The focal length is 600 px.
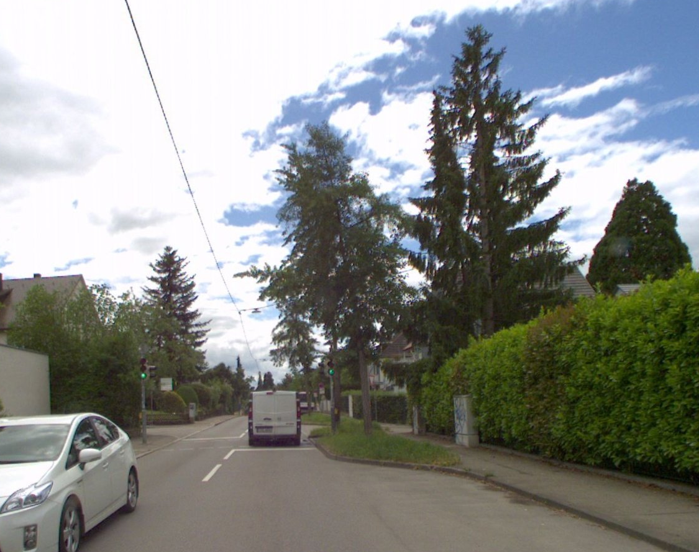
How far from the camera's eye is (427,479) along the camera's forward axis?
1107 centimetres

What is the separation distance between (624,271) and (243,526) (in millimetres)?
78303

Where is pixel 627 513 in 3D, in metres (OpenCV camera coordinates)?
(3.25, 2.80, 7.31)

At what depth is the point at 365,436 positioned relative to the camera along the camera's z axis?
52.6 feet

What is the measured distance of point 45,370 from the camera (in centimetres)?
2389

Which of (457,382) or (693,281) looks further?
(457,382)

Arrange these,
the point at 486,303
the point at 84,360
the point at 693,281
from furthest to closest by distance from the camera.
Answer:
the point at 84,360 → the point at 486,303 → the point at 693,281

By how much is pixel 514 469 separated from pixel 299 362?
108ft

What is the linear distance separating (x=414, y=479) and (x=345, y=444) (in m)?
4.84

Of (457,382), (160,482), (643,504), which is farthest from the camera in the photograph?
(457,382)

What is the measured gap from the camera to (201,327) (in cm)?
6956

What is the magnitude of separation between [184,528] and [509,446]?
10713 mm

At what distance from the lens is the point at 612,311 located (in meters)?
10.8

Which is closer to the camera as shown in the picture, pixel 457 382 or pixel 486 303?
pixel 457 382

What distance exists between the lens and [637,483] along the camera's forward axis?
956cm

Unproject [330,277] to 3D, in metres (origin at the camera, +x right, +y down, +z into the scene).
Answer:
(-0.72, 0.10, 19.44)

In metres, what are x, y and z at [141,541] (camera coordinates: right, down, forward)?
(-2.32, 2.89, 6.09)

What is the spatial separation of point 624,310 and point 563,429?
2.54 metres

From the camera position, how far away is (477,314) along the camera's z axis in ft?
74.7

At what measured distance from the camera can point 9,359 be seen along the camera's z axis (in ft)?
67.3

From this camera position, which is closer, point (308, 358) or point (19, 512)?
point (19, 512)

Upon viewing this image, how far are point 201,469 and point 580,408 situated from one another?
7.93 m

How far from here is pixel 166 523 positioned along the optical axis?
6983 millimetres
